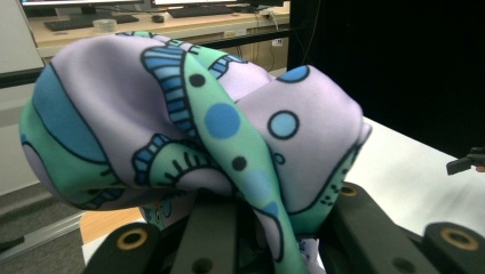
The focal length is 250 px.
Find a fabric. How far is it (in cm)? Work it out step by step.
Position in the image: (160, 120)
Opposite edges: (35, 85), (340, 184)
Size in pixels = √((340 − 35)² + (184 − 85)²) = 321 px
Physical size ≈ 8.5 cm
Depth = focal length × physical size / size in pixels = 250 × 8.5 / 321 = 6.6 cm
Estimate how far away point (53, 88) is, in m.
0.065
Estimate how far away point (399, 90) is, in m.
1.234
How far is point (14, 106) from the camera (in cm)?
110.2
